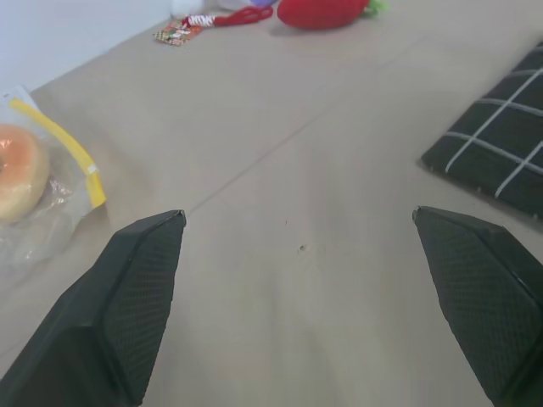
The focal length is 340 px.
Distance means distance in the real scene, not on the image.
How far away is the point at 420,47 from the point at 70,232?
36.7 cm

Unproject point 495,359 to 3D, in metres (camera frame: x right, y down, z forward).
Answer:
(0.046, 0.032, 0.067)

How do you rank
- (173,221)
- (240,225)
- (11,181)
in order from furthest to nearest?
(11,181)
(240,225)
(173,221)

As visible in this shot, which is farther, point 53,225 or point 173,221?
point 53,225

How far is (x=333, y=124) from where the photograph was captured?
290 mm

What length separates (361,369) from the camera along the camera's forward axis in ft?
0.538

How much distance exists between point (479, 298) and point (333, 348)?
117 millimetres

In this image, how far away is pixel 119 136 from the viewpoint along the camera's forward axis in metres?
0.352

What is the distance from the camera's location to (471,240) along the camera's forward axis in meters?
0.075

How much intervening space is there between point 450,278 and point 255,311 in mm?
133

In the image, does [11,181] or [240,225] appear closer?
[240,225]

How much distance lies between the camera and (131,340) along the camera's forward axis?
64 mm

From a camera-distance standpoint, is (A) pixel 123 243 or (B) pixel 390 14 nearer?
(A) pixel 123 243

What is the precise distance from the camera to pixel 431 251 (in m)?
0.095

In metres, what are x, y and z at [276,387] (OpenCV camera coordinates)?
(0.002, 0.093, 0.167)

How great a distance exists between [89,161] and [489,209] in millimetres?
306

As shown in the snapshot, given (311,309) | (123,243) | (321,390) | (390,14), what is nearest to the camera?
(123,243)

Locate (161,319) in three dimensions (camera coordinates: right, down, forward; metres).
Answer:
(-0.027, 0.028, 0.080)

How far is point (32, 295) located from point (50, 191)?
0.089m

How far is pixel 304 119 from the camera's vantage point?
0.989 ft

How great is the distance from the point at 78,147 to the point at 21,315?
14.7 centimetres

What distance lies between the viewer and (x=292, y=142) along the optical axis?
28.6cm

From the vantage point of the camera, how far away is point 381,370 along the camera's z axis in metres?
0.161
